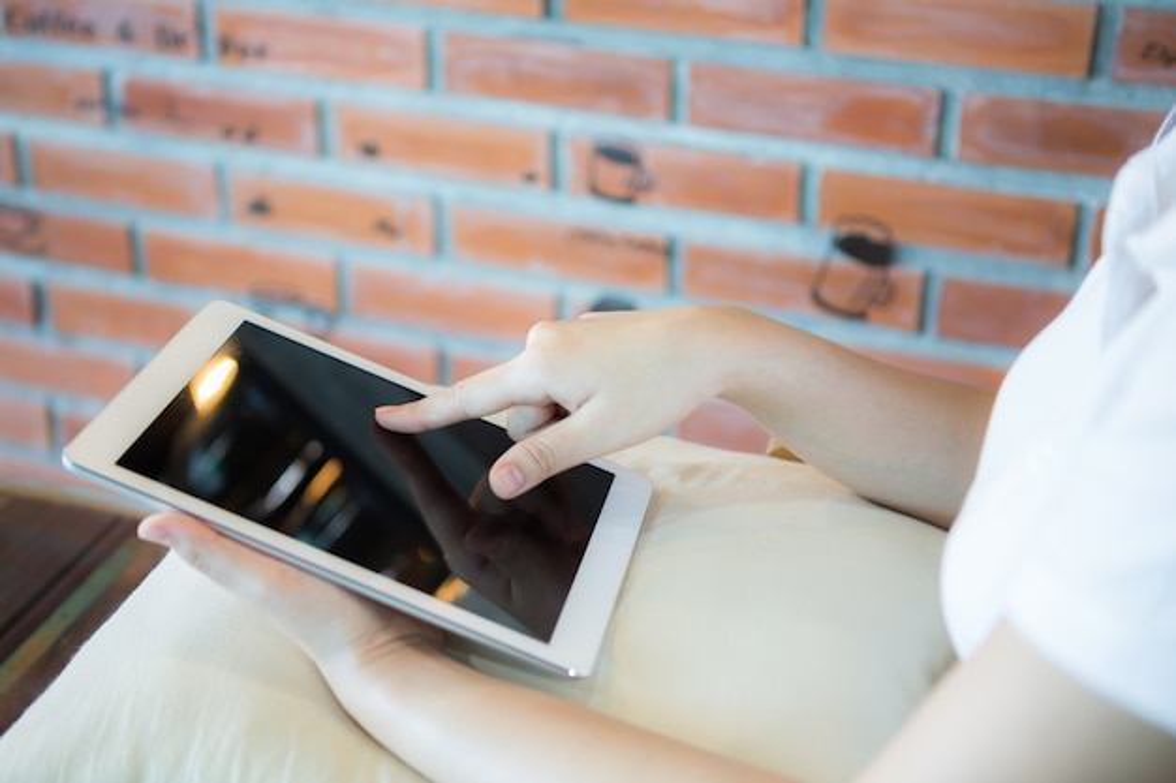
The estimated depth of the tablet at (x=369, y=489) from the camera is 1.0 metres.
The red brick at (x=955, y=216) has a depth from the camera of 1.4 metres.
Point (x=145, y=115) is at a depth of 1.6 metres.
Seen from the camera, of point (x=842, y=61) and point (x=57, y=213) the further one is point (x=57, y=213).
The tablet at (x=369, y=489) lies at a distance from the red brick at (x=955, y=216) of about 0.6 metres.
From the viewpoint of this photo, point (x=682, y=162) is 1.4 metres away.
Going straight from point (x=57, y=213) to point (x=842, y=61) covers 0.6 metres.
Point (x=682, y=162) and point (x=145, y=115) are 0.4 metres apart.
